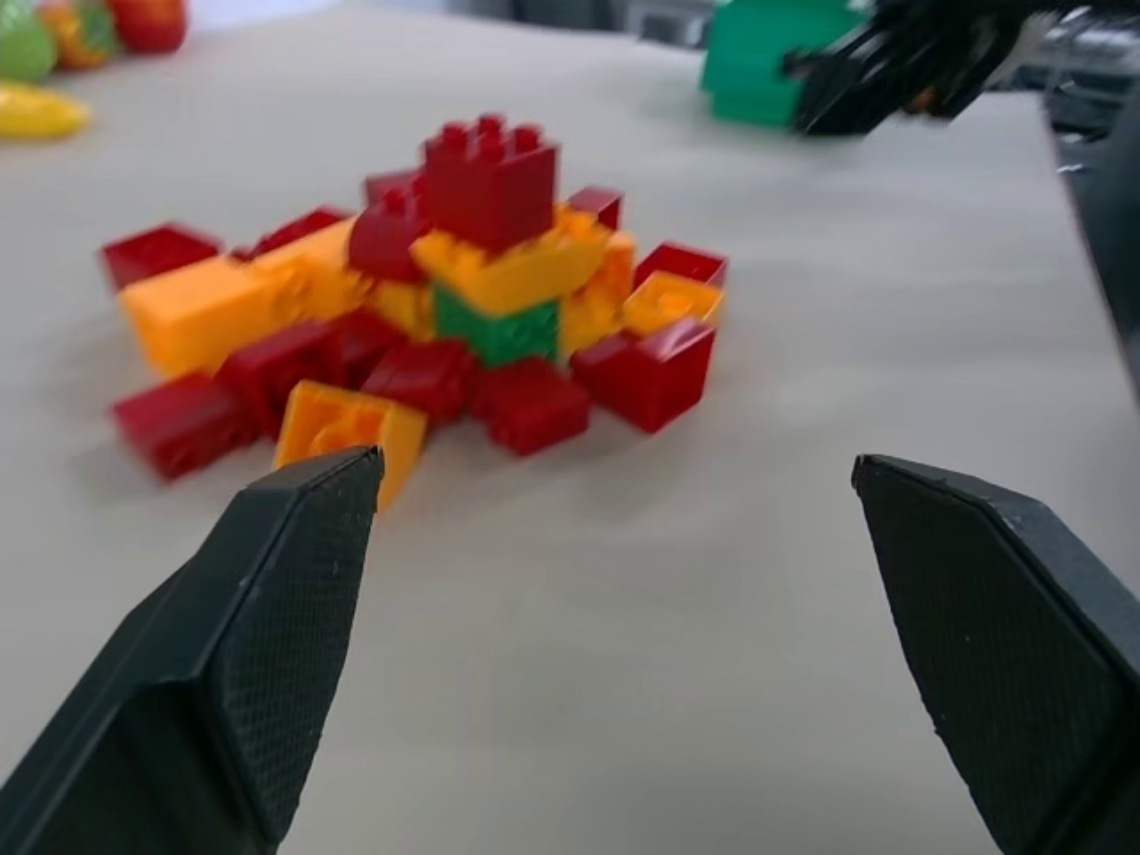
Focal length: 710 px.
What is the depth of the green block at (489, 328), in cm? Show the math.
Physical size ≈ 4.4 cm
Endpoints: (436, 322), (558, 338)
Size in the image = √((558 - 436)² + (338 - 322)²) = 123 px
Depth = focal length · physical size / size in the image = 710 · 4.4 / 123 = 25.4 cm
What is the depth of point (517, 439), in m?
0.226
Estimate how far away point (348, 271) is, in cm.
26.0
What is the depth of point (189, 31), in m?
0.710
